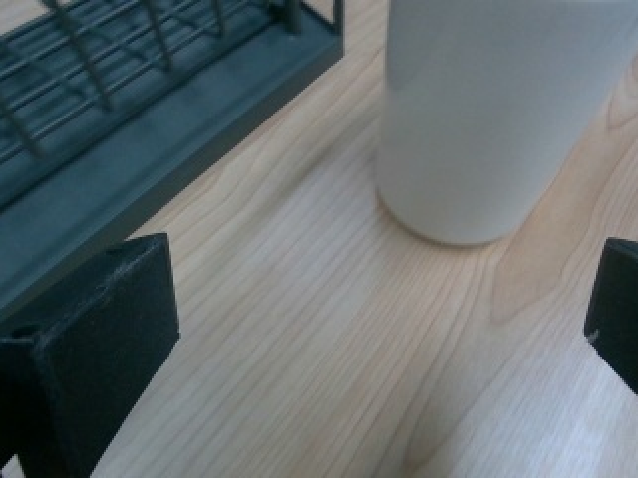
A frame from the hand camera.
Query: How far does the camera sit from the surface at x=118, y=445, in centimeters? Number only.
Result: 13.7
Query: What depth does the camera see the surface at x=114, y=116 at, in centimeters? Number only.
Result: 18.0
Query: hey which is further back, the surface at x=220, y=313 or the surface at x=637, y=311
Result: surface at x=220, y=313
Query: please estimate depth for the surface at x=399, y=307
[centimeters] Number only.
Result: 15.8
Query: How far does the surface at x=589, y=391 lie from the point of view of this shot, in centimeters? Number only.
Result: 13.8
